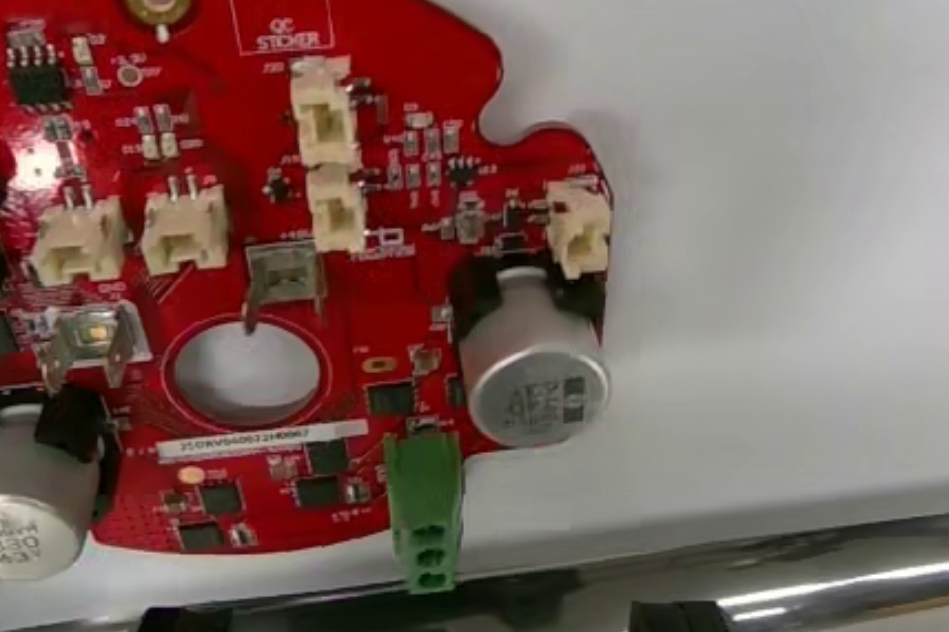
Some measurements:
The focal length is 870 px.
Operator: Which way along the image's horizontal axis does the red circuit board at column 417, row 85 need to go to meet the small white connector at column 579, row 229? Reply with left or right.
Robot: right
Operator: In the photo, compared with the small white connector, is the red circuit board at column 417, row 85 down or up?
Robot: up
